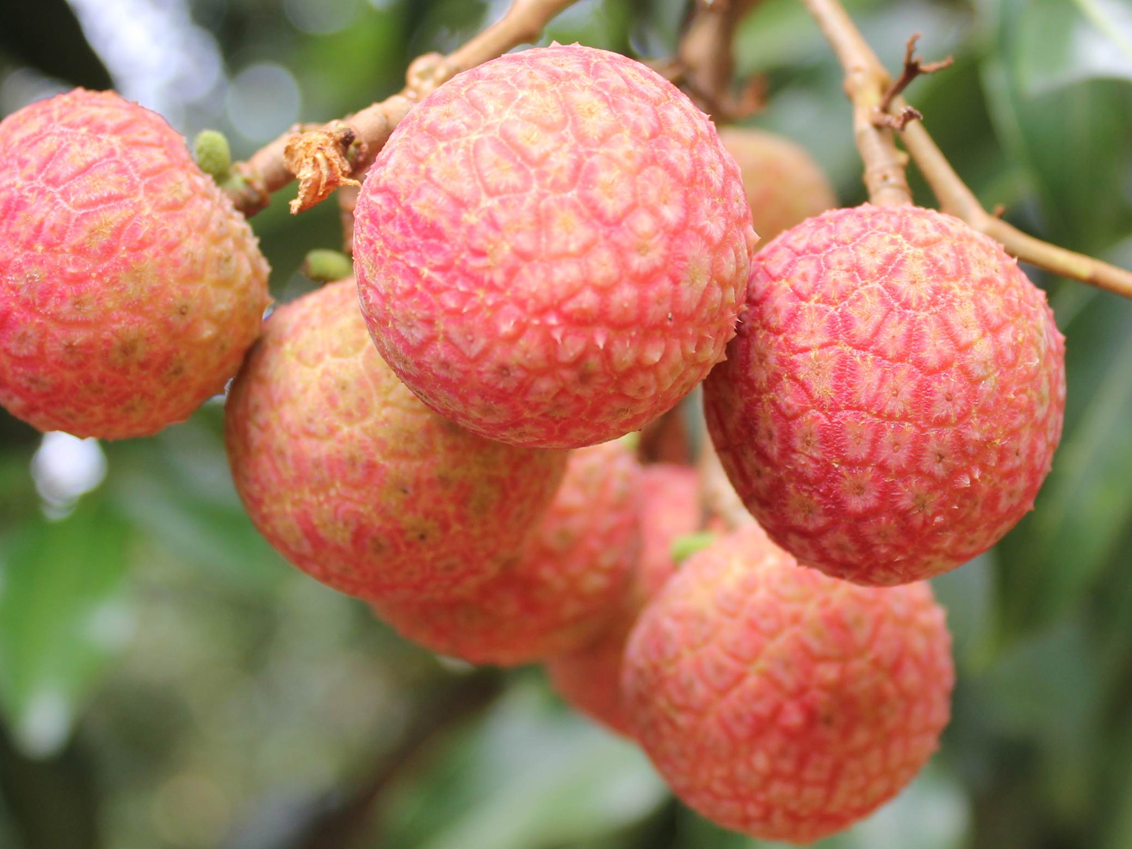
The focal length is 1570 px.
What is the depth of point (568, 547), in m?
0.19
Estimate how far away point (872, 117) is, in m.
0.16
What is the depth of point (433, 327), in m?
0.14
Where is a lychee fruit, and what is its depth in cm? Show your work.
Position in the image: (552, 246)
Opposite edges: (466, 425), (638, 64)
Apparent size = √((638 - 466)² + (425 - 64)²) = 400 px
Real size ≈ 3.4 cm
Depth = focal length · real size / apparent size = 1570 · 3.4 / 400 = 13.3 cm
